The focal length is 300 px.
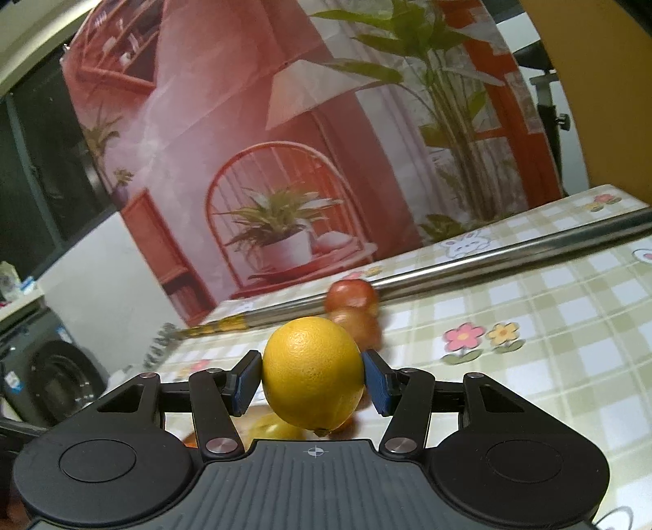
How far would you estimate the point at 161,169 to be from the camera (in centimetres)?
79.1

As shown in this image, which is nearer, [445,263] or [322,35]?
[445,263]

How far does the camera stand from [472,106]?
521 millimetres

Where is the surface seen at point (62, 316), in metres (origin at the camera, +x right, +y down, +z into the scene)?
(-1.366, 0.168, 1.231)

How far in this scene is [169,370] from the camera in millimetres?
547

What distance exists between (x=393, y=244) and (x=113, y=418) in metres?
0.737

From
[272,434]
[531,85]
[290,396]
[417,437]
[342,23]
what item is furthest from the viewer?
[531,85]

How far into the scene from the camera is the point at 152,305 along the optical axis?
4.484 ft

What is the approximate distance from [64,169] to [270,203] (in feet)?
5.194

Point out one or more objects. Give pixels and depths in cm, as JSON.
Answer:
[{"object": "yellow lemon", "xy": [313, 373], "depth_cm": 11.6}]

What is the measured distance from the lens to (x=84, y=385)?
1.193 m

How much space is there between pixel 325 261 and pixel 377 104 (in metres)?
0.421

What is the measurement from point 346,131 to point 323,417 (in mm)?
660

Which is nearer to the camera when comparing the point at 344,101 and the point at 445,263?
the point at 445,263

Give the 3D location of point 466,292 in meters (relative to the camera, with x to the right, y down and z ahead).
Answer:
(0.177, 0.008, 0.322)

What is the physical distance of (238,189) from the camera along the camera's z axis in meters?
0.768

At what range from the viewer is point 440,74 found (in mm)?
508

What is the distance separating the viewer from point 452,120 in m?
0.552
